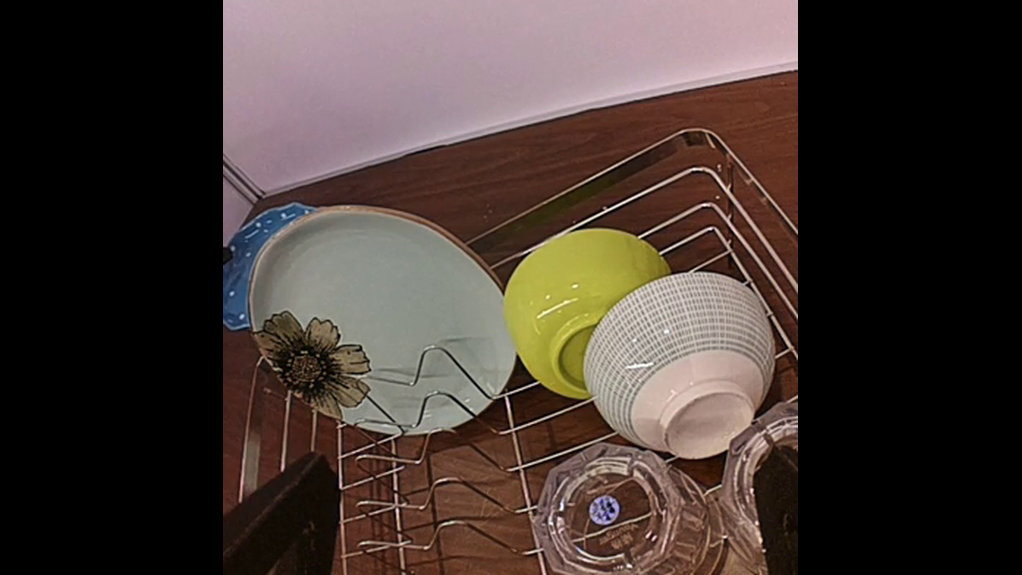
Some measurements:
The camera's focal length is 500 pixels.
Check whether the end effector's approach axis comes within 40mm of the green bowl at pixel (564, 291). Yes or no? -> No.
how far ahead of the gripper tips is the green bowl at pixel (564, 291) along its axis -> Around 175mm.
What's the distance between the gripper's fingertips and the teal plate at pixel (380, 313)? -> Around 265mm.
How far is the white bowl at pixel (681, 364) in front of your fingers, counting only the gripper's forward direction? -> Around 114mm.
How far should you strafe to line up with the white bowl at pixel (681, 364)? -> Right: 64mm.
